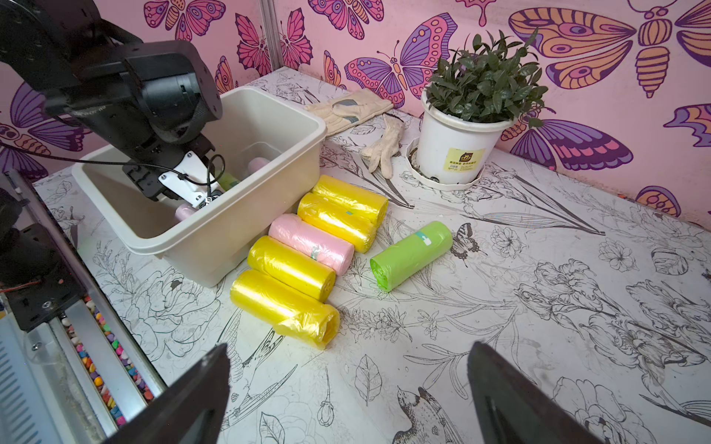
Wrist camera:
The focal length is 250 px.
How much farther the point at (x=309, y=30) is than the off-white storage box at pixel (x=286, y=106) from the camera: 345 mm.
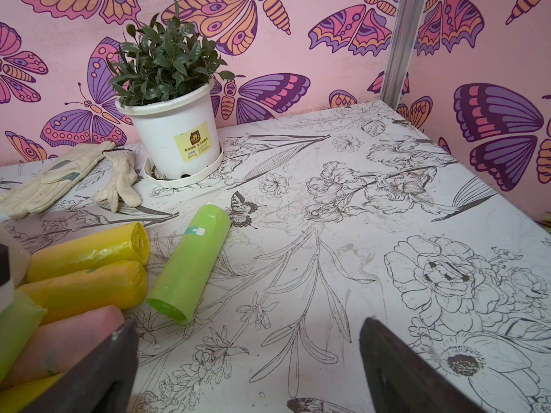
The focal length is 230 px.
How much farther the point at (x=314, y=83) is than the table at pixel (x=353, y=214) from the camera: 238 mm.
